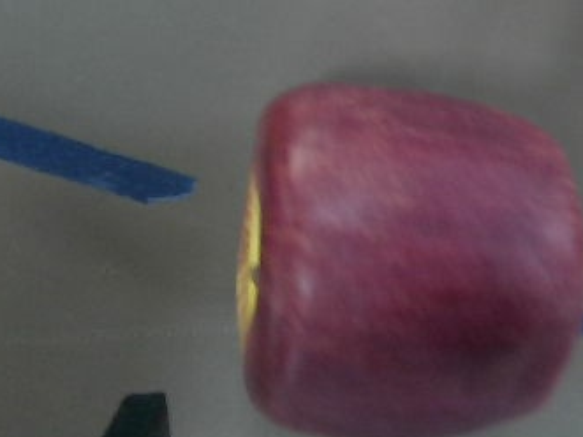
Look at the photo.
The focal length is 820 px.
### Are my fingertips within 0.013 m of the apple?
No

